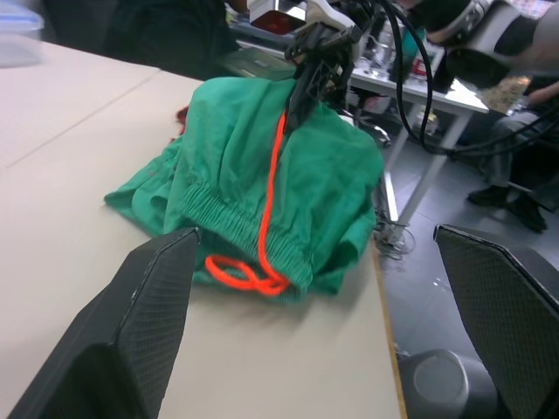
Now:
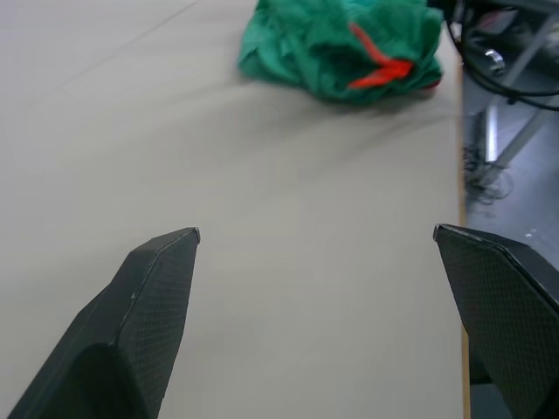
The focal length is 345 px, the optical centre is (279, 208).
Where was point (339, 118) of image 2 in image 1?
hidden
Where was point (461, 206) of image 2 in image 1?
[380, 283]
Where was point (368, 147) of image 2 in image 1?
hidden
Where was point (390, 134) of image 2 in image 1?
hidden
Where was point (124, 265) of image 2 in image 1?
on the gripper
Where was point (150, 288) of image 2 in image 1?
on the gripper
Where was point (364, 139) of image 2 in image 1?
hidden
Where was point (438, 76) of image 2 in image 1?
hidden
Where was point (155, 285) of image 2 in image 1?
on the gripper
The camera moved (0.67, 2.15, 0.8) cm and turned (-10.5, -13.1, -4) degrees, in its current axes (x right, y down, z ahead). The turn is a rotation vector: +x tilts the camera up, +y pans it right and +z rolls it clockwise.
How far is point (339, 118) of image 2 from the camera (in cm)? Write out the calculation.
In image 1: hidden, so can't triangulate
Estimated depth ≈ 32.9 cm
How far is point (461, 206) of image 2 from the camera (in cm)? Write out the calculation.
In image 1: (380, 283)
Lens distortion: small
With the camera's turn undone = (380, 283) rotated by (10.5, 13.1, 4) degrees = (466, 233)
Parallax in y = 233 - 206 = 27 px
Pixels from centre = 233 - 208 = 25 px
Depth = (focal length * move down - pixels from centre * move ahead) / parallax = (345 * 2.15 - 25 * 0.8) / 27 = (741.75 - 20) / 27 = 721.75 / 27 = 26.7 cm
